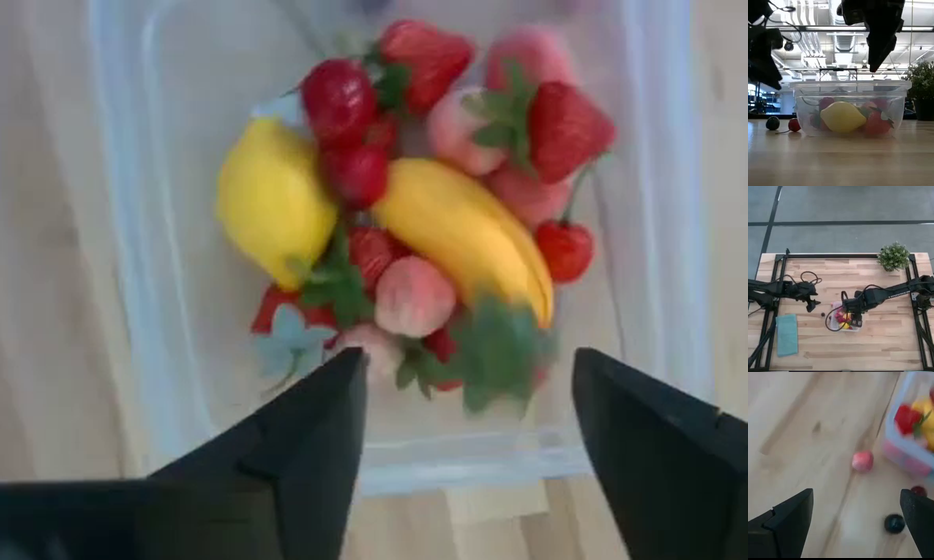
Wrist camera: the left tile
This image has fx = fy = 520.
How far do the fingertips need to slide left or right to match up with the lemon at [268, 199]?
2.6 inches left
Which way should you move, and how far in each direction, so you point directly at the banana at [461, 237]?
0.1 inches left, then 0.3 inches up
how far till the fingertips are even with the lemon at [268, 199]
about 3.1 inches
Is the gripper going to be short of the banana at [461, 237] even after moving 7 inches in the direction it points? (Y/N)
N
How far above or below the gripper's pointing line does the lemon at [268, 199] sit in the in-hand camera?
0.8 inches up
